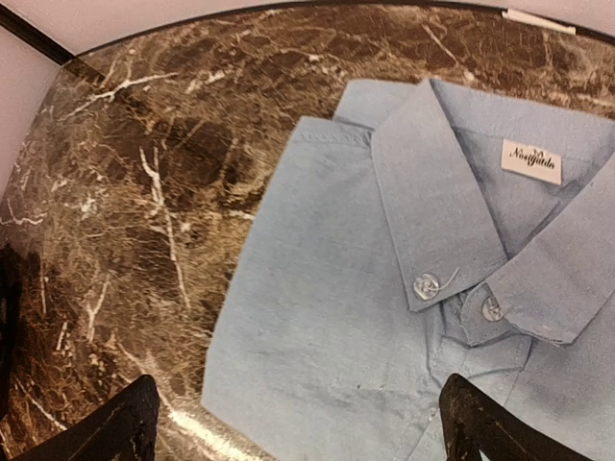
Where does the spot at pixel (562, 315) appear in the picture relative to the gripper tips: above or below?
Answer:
above
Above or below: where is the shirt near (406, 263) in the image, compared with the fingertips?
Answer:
above
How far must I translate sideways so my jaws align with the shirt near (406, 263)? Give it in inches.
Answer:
2.0 in right
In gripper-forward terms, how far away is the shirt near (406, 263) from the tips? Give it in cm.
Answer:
~6.5 cm
